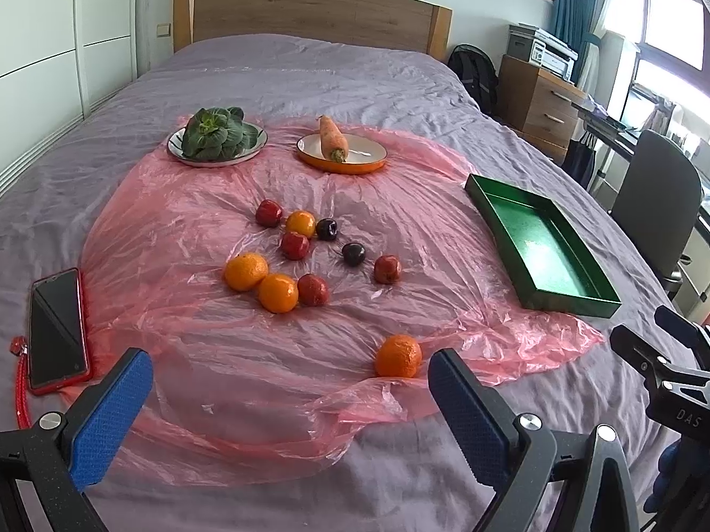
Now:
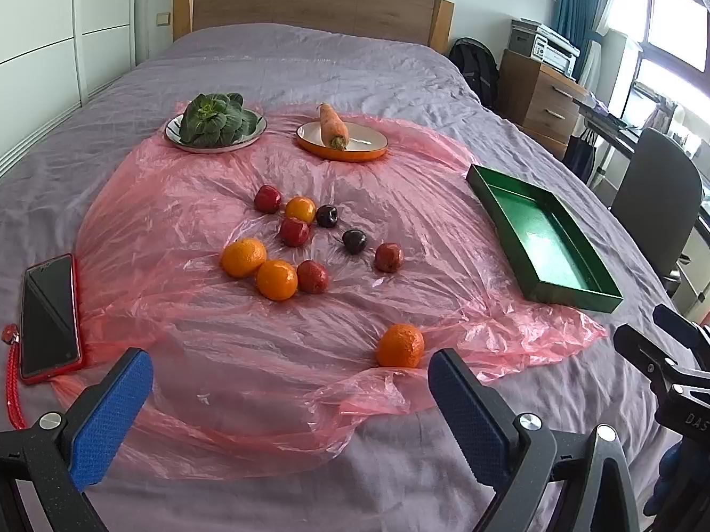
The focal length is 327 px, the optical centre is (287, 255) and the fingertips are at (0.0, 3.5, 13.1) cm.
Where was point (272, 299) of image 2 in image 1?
[273, 312]
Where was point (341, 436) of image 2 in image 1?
[341, 443]
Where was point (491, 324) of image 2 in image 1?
[488, 333]
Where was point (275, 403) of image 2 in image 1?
[276, 413]
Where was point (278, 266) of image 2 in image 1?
[279, 279]
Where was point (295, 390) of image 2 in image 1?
[296, 400]
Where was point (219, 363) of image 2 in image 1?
[223, 375]
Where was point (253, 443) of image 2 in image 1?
[256, 451]
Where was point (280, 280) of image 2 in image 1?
[281, 293]
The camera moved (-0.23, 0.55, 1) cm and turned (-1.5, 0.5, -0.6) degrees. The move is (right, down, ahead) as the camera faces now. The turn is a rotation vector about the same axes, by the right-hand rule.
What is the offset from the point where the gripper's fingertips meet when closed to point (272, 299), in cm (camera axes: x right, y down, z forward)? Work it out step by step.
In image 1: (273, 312)
Lens distortion: small
Without the rotation = (273, 312) rotated by (1.5, -0.5, 0.6) degrees = (270, 303)
Parallax in y = 303 - 299 = 4 px, too small to triangulate
Depth ≈ 31.0 cm
Right of the camera = (x - centre x) × depth / focal length = (272 - 287) × 31.0 / 327 = -1.4 cm
Down from the camera = (y - centre y) × depth / focal length = (299 - 255) × 31.0 / 327 = 4.2 cm
Offset = (right, down, depth) - fingertips = (-1.4, 4.2, 31.0) - (0.0, 3.5, 13.1) = (-1.4, 0.7, 17.9) cm
If I closed now, would that point be between the fingertips? no
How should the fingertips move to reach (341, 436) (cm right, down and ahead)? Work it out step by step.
In image 1: (341, 443)
Lens distortion: too large to triangulate
Depth ≈ 20.0 cm
Right of the camera ≈ 3.8 cm
Down from the camera ≈ 12.5 cm
Offset = (right, down, depth) - fingertips = (3.8, 12.5, 20.0) - (0.0, 3.5, 13.1) = (3.8, 9.0, 6.9) cm
If I closed now, would that point be between the fingertips? no
